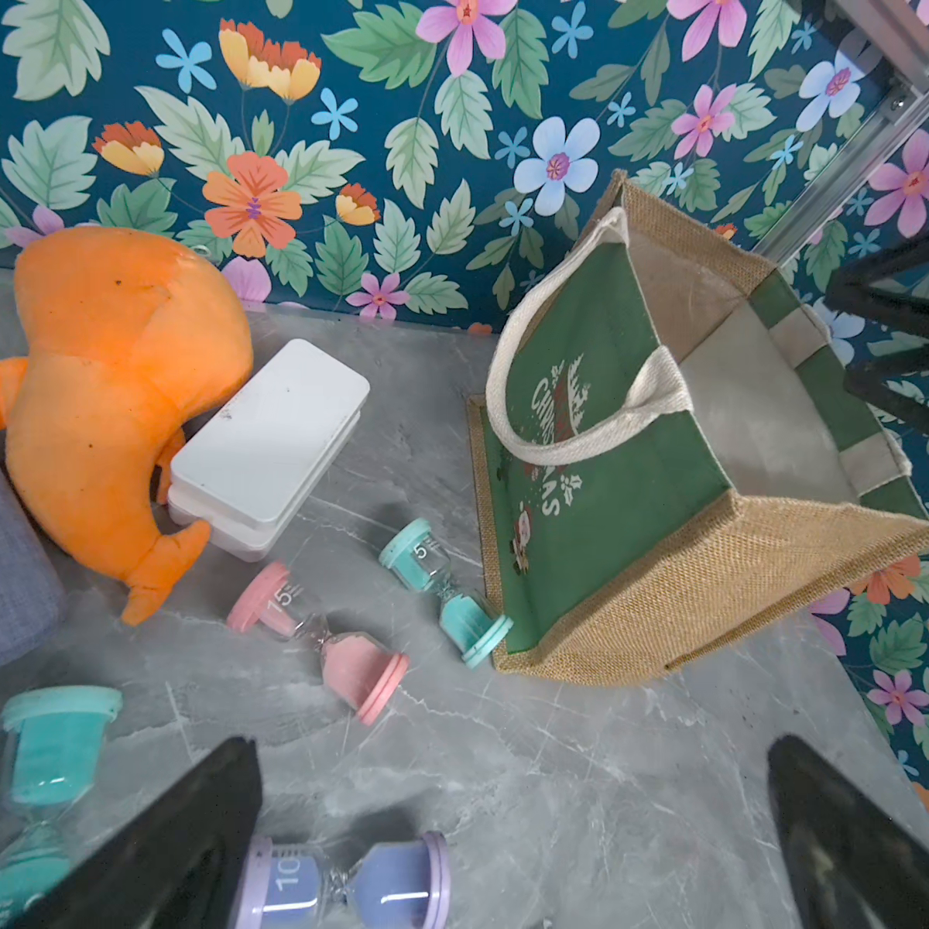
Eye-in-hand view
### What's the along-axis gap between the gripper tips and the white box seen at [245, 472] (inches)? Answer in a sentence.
Along where the gripper points, the separation between its tips and the white box seen at [245, 472] is 8.6 inches.

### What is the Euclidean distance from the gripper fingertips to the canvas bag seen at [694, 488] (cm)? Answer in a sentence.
From the fingertips, the distance to the canvas bag seen at [694, 488] comes to 18.1 centimetres.

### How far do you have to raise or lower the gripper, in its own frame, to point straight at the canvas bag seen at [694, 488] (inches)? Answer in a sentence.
The gripper's vertical error to the canvas bag seen at [694, 488], expressed in its own frame, is 1.4 inches down.

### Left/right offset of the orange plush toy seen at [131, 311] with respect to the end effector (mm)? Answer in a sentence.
The arm's lateral step to align the jaws with the orange plush toy seen at [131, 311] is 220 millimetres left.

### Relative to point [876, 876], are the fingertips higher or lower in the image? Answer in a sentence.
The fingertips are higher in the image.

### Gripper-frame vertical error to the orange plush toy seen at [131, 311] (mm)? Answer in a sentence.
The up/down offset of the orange plush toy seen at [131, 311] from the tool axis, in the end effector's frame, is 29 millimetres up.

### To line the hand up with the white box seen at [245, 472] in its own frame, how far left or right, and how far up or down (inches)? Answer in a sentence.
To center the white box seen at [245, 472] on the tool axis, the gripper moves 6.6 inches left and 2.3 inches down.

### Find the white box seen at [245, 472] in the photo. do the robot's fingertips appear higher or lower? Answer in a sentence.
The robot's fingertips are lower in the photo.

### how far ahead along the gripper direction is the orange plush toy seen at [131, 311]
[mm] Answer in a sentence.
In the pointing direction, the distance still to close between the jaws and the orange plush toy seen at [131, 311] is 237 millimetres.

